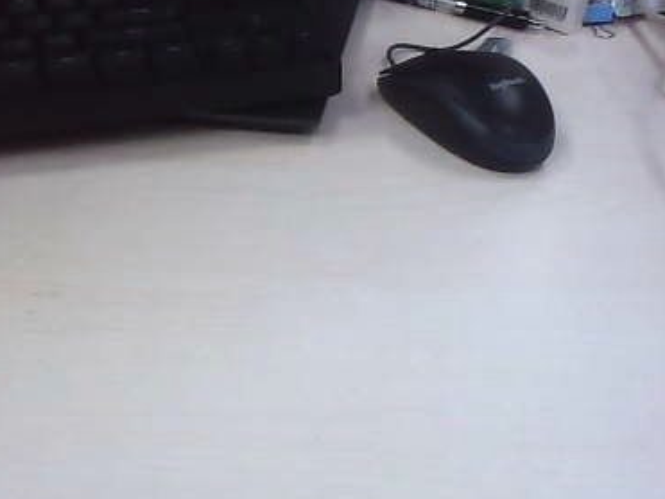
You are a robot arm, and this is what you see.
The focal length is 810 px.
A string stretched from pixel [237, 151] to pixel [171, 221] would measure 0.065 m.
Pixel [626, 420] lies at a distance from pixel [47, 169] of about 0.273 m.
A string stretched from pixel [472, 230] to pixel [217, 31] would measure 0.162 m.
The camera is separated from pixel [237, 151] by 0.403 m.
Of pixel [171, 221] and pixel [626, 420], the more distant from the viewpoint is pixel [171, 221].
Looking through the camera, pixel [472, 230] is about 0.360 m away.
